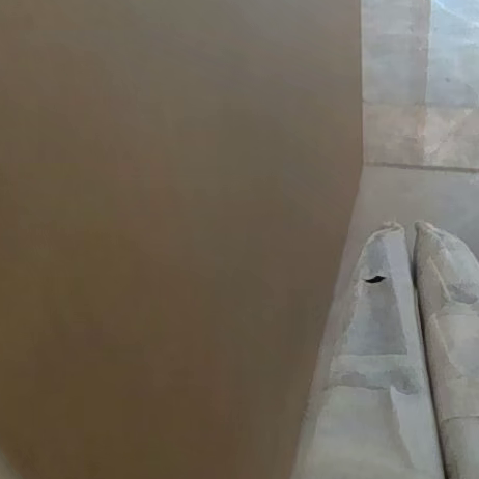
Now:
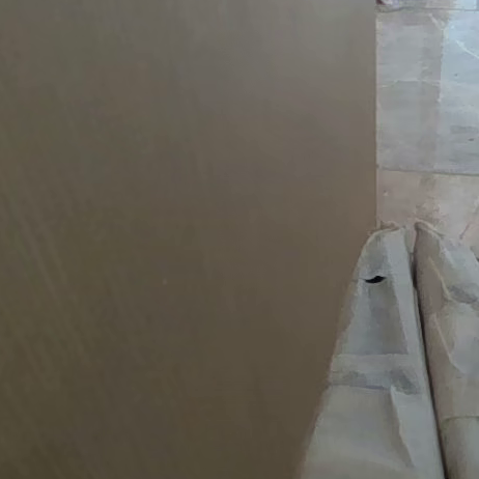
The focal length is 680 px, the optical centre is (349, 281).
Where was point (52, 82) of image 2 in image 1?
out of view
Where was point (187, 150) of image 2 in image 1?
out of view
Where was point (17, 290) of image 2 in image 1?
out of view
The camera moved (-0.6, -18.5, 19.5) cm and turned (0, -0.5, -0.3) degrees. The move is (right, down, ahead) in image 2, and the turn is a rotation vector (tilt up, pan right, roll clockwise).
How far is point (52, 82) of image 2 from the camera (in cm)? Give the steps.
Match in image 1: out of view, so can't triangulate
Depth ~ 19.3 cm
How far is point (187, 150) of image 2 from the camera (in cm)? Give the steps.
Match in image 1: out of view, so can't triangulate
Depth ~ 29.6 cm
